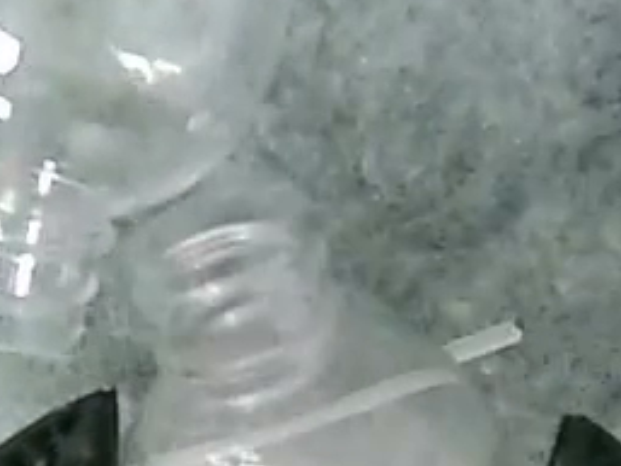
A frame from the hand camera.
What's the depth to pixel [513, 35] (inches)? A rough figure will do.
Approx. 5 in
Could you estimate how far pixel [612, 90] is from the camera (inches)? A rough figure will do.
Approx. 5 in
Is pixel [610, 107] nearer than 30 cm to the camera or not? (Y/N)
Y
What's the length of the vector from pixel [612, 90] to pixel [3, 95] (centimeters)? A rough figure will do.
Approx. 7 cm
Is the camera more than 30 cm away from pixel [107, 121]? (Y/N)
N
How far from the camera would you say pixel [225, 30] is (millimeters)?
Approx. 130 mm
